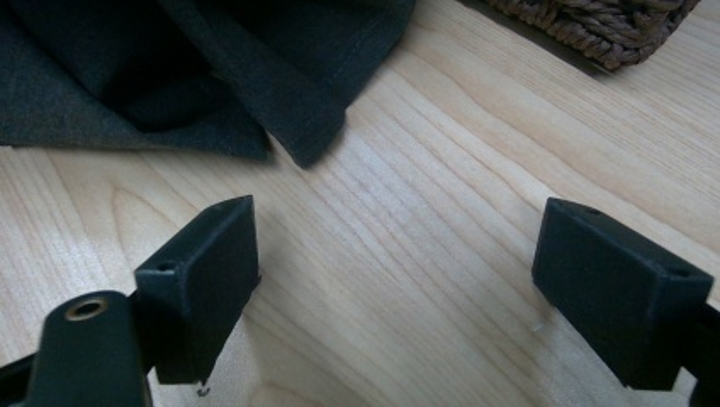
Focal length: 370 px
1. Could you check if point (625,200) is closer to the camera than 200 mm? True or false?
true
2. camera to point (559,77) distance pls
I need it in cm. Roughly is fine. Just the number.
14
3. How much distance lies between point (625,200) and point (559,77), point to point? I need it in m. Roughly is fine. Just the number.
0.05
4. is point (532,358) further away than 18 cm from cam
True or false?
false
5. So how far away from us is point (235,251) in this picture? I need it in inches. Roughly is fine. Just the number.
3
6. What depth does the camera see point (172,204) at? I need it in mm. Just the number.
112
